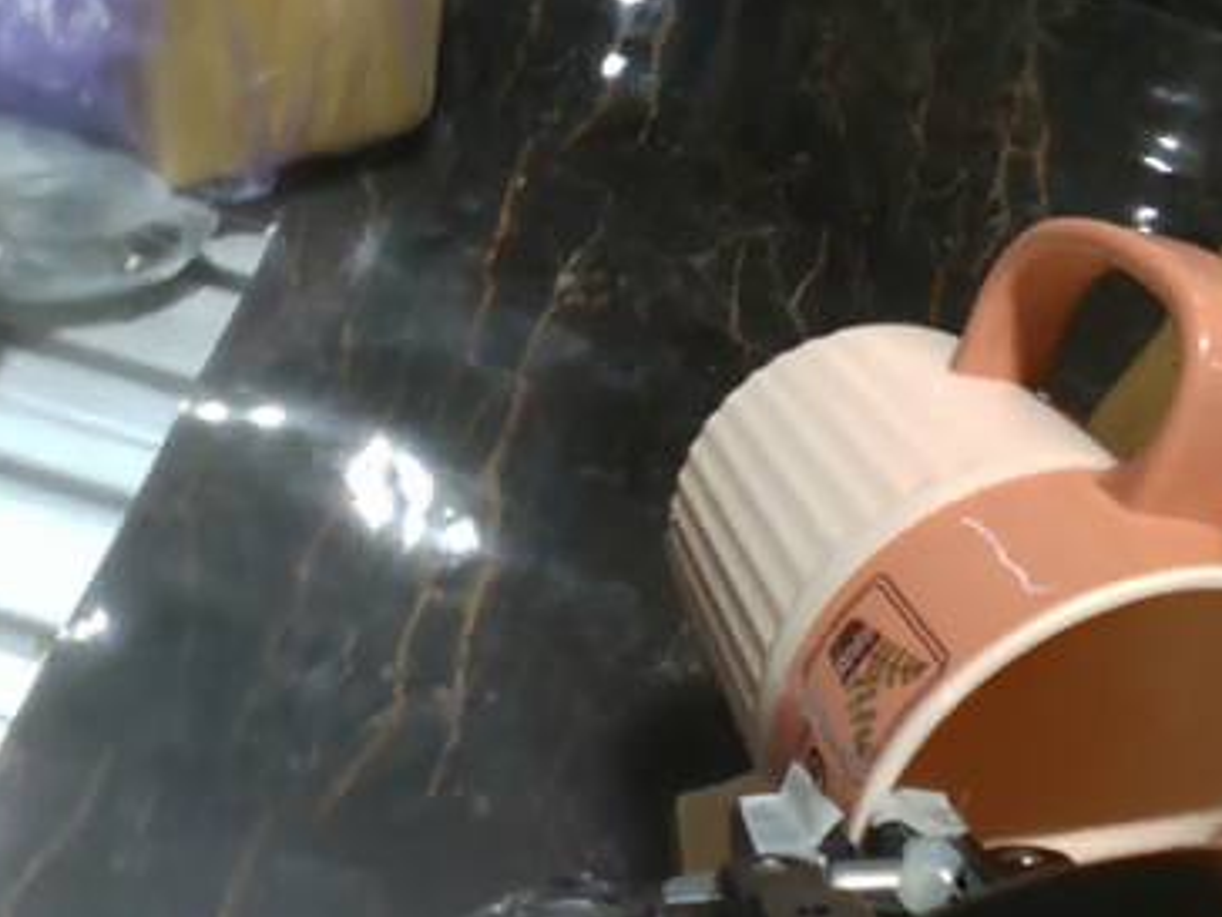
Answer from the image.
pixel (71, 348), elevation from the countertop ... 0.0 cm.
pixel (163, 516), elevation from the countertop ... 0.0 cm.
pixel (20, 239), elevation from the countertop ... 3.3 cm.
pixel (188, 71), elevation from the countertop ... 5.9 cm.
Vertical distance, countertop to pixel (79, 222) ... 3.3 cm.
